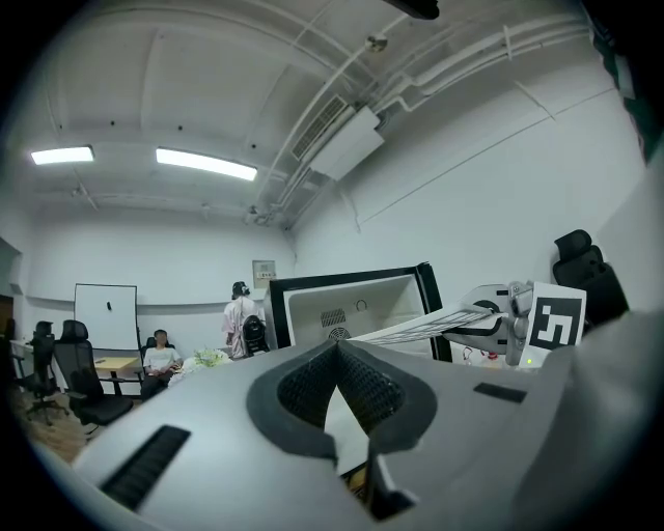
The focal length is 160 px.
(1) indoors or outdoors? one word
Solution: Indoors
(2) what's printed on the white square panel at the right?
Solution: It has a blocky black-and-white fiducial-style marker on it.
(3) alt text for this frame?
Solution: Fisheye wrist-camera view of a gripper near an open box-like appliance, with two people in the background.
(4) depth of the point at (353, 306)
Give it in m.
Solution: about 0.55 m
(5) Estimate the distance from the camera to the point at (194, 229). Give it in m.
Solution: about 2.18 m
